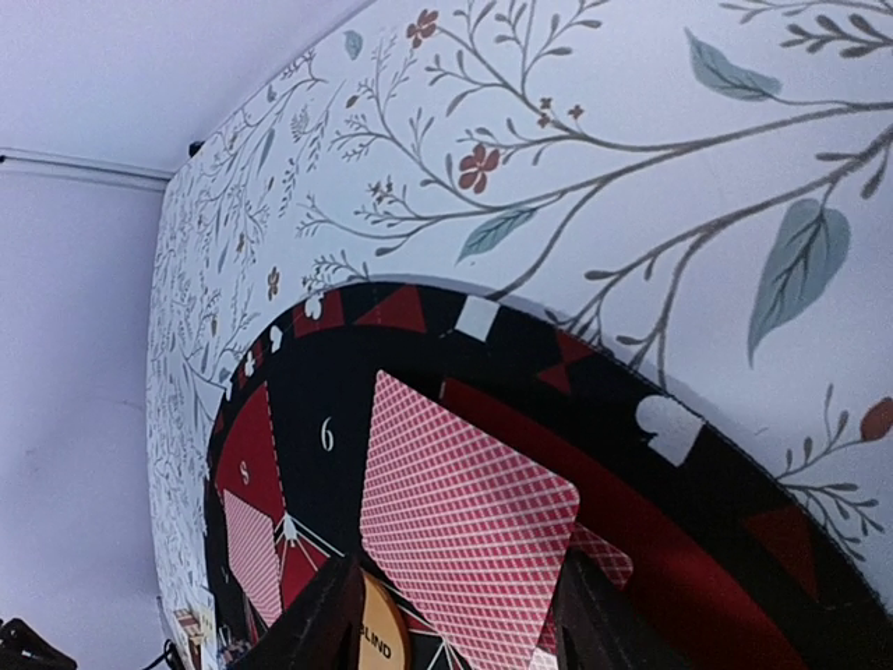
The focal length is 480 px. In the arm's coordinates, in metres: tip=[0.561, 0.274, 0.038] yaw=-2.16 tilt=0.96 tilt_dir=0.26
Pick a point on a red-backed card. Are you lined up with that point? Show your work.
Red-backed card: at (466, 522)
Where the gripper would land if it went straight down: (516, 552)
Offset right in the picture ≈ -0.017 m
Offset up in the picture ≈ 0.006 m
Picture right, in the arm's axes = (cos(yaw), sin(yaw)) = (cos(-2.16), sin(-2.16)) = (-0.556, -0.831)
Picture up, in the arm's axes = (-sin(yaw), cos(yaw)) = (0.831, -0.556)
Move = offset right * picture right + offset up * picture up = -0.017 * (-0.556, -0.831) + 0.006 * (0.831, -0.556) = (0.014, 0.011) m
New position = tip + move = (0.561, 0.274) + (0.014, 0.011) = (0.575, 0.285) m
Length of the move = sqrt(0.014^2 + 0.011^2) = 0.018 m
Lined up (within 0.02 m)? 0.018 < 0.02, so yes
